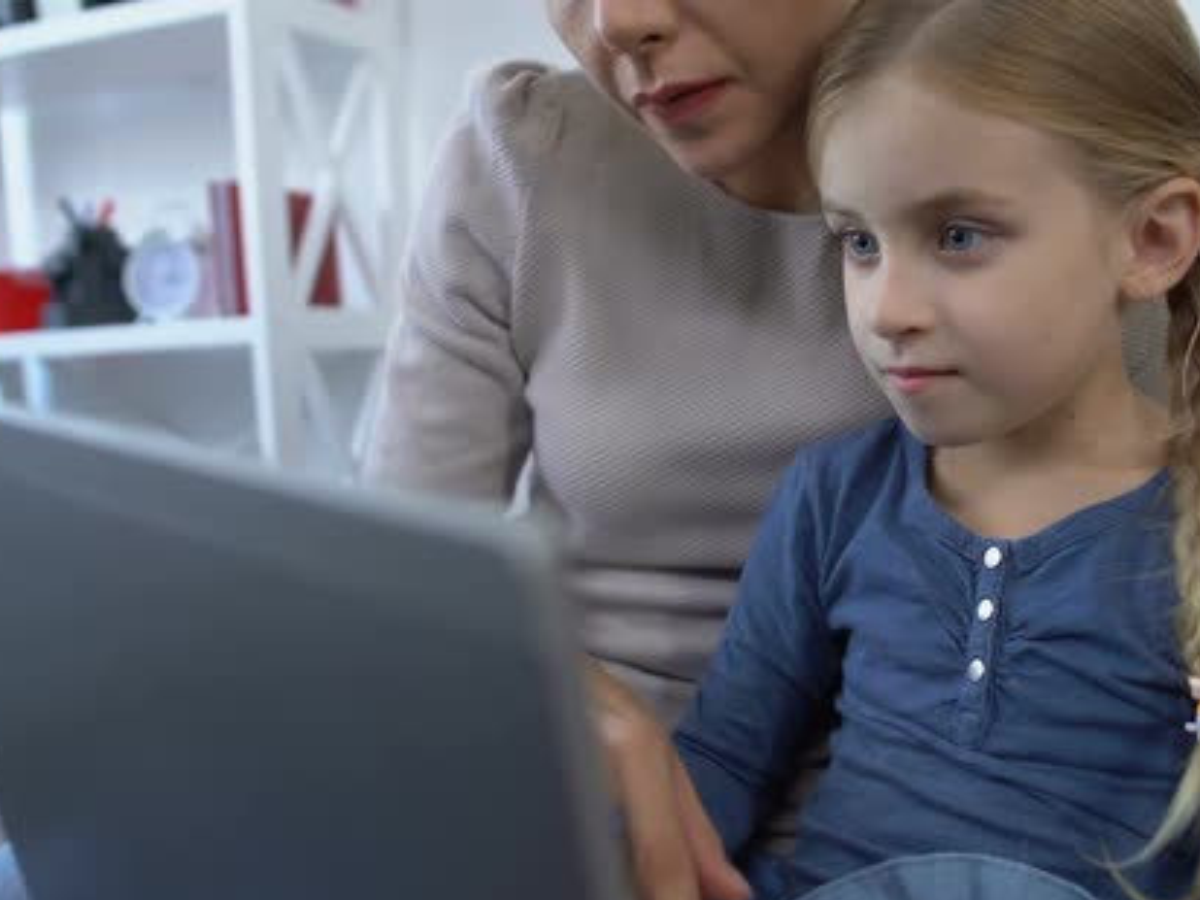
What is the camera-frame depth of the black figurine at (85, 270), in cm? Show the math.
Edges: (68, 199), (68, 327)
Real size across the line of sight ≈ 19.0 cm
Size in pixels = 327 − 199 = 128 px
Focal length ≈ 1250 px
Depth = focal length × real size ÷ size in pixels = 1250 × 19.0 ÷ 128 = 185.5 cm
